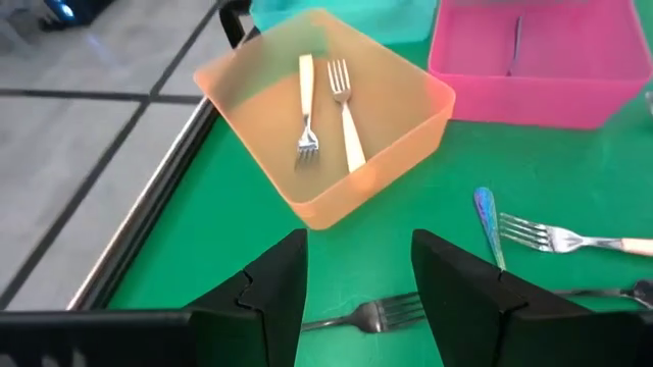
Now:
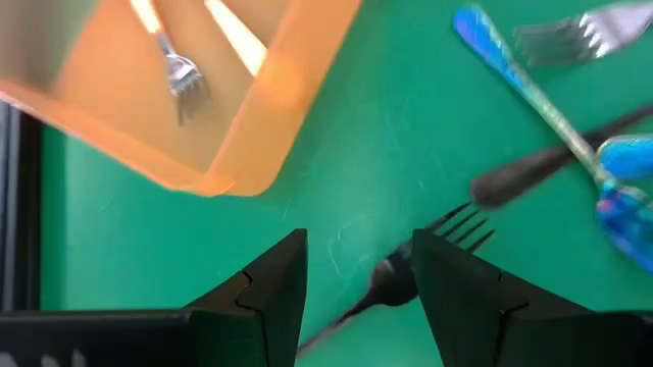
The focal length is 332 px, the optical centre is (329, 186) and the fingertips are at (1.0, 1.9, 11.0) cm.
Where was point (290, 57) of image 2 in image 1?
[374, 169]
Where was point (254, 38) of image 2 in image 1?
[360, 148]
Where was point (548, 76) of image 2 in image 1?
[509, 249]
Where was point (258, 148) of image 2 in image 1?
[334, 205]
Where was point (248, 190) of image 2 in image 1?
[316, 224]
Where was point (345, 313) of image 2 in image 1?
[332, 321]
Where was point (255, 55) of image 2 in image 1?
[355, 157]
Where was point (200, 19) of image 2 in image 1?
[333, 119]
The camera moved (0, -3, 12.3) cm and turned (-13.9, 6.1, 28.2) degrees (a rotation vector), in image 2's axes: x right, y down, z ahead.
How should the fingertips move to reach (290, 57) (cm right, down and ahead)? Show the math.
In image 1: (374, 169)
Lens distortion: small
Without the rotation = (374, 169) rotated by (13.9, -6.1, -28.2) degrees = (307, 77)
Shift in y = 77 − 57 = 20 px
Pixels from centre = 77 − 186 = -109 px
Depth = (focal length × move down − pixels from centre × move ahead) / shift = (332 × (-3) − (-109) × 12.3) / 20 = (-996 − (-1340.7)) / 20 = 344.7 / 20 = 17.2 cm
Right of the camera = (x − centre x) × depth / focal length = (290 − 329) × 17.2 / 332 = -2.0 cm
Down from the camera = (y − centre y) × depth / focal length = (57 − 186) × 17.2 / 332 = -6.7 cm
Offset = (right, down, depth) − fingertips = (-2.0, -6.7, 17.2) − (1.0, 1.9, 11.0) = (-3.0, -8.6, 6.2) cm
Is that point where the fingertips would close? no
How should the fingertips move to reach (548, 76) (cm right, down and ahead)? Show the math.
In image 1: (509, 249)
Lens distortion: small
Without the rotation = (509, 249) rotated by (13.9, -6.1, -28.2) degrees = (458, 89)
Shift in x = 458 − 548 = -90 px
Pixels from centre = 458 − 329 = 129 px
Depth = (focal length × move right − pixels from centre × move ahead) / shift = (332 × 0 − 129 × 12.3) / (-90) = (0 − 1586.7) / (-90) = -1586.7 / (-90) = 17.6 cm
Right of the camera ≈ 11.7 cm
Down from the camera ≈ -6.0 cm
Offset = (right, down, depth) − fingertips = (11.7, -6.0, 17.6) − (1.0, 1.9, 11.0) = (10.7, -7.9, 6.6) cm
Is that point where the fingertips would close? no
